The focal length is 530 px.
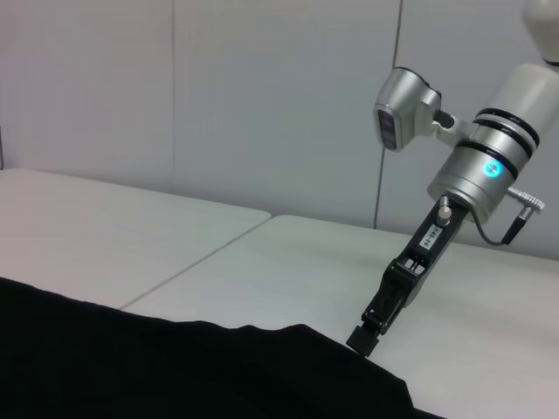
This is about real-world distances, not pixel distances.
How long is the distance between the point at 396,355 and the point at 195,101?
0.613m

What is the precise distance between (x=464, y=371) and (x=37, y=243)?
54.1 centimetres

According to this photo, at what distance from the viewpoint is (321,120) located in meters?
0.875

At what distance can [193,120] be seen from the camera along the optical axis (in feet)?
3.128

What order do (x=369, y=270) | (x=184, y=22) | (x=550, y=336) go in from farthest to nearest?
(x=184, y=22) > (x=369, y=270) > (x=550, y=336)

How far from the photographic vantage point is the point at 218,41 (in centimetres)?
89.8

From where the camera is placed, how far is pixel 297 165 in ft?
2.985

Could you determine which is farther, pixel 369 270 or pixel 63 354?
pixel 369 270

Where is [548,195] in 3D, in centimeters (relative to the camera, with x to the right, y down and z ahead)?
(40.2, -2.6, 78.6)

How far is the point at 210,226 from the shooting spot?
82.6cm

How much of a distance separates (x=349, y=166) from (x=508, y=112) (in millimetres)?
427

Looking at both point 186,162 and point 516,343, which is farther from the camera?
point 186,162

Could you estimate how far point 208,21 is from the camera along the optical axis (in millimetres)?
894

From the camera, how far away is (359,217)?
895mm

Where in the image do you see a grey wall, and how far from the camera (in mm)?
(261, 106), 903 mm

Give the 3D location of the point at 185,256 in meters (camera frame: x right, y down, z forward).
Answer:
(-0.115, 0.057, 0.696)

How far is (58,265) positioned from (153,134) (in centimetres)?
40.7

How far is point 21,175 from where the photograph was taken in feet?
3.441
